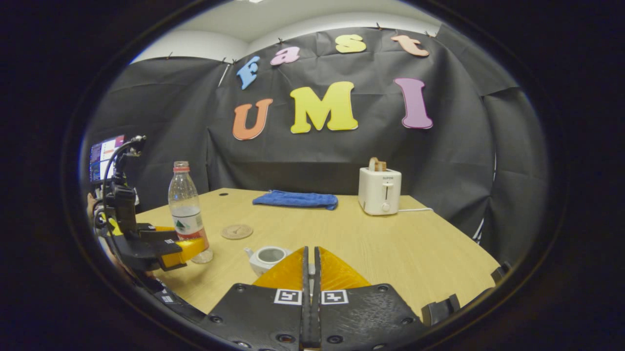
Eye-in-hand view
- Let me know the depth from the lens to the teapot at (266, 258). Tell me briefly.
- Roughly 7.8 inches from the viewpoint.
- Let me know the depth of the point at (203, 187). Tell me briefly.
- Roughly 40.0 inches from the viewpoint.
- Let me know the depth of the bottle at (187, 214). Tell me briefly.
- Roughly 7.5 inches from the viewpoint.
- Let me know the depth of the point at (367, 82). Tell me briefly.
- Roughly 24.2 inches from the viewpoint.
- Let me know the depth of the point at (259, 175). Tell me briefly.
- Roughly 34.9 inches from the viewpoint.
